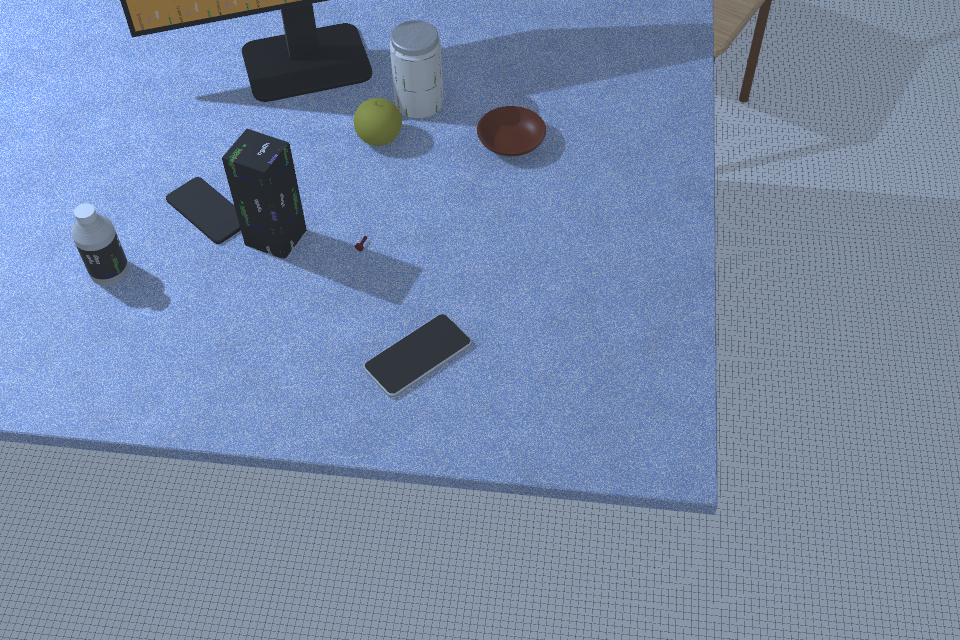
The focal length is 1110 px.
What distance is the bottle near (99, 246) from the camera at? The bottle near (99, 246) sits about 5.5 feet away.
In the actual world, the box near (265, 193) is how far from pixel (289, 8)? Looks like 1.6 feet.
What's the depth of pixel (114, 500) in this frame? It's about 8.2 feet away.
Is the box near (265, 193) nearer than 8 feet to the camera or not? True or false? True
